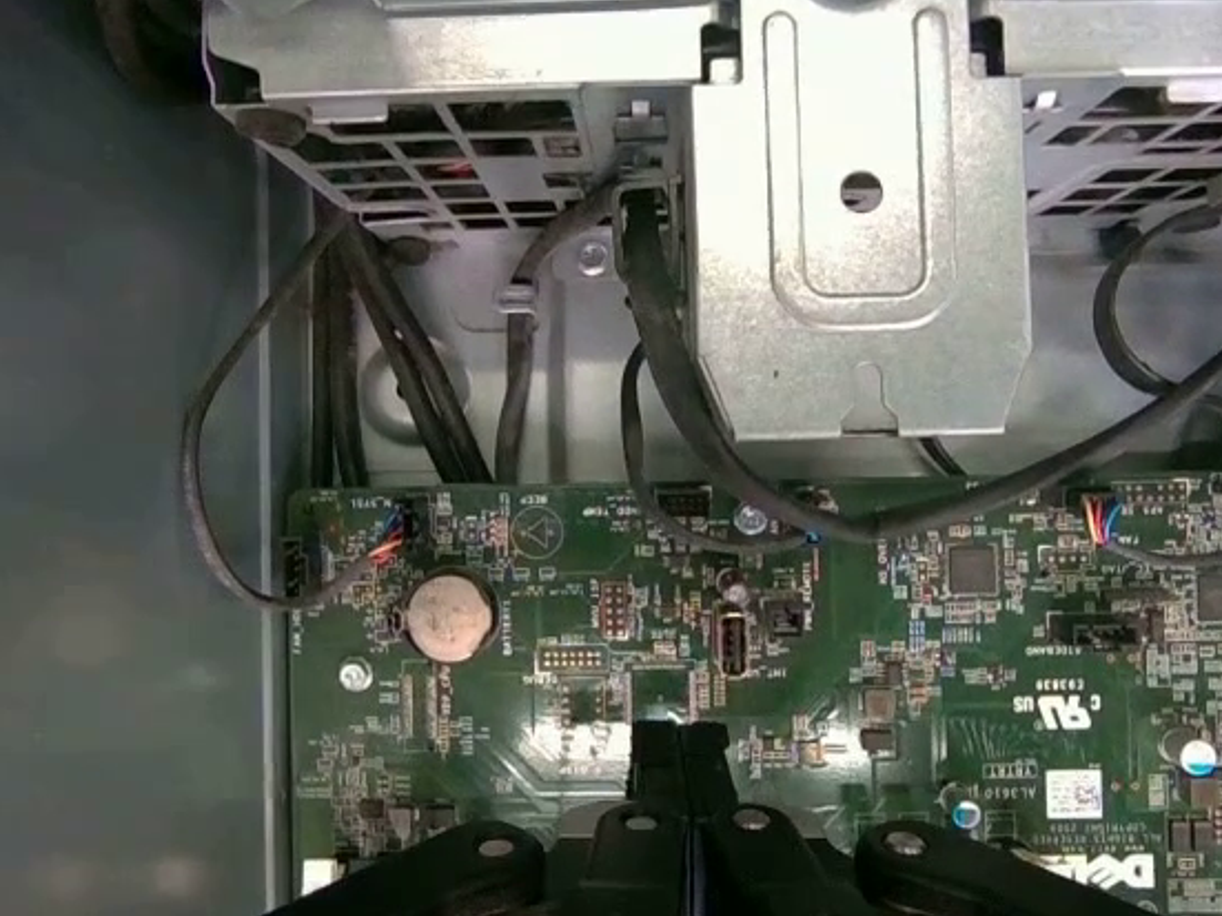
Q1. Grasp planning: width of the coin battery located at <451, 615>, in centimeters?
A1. 2.0 cm

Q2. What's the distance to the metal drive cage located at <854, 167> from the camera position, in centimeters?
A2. 12.7 cm

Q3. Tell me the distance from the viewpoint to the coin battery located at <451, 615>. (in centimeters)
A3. 20.2 cm

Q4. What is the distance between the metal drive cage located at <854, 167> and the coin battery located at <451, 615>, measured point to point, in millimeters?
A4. 133 mm

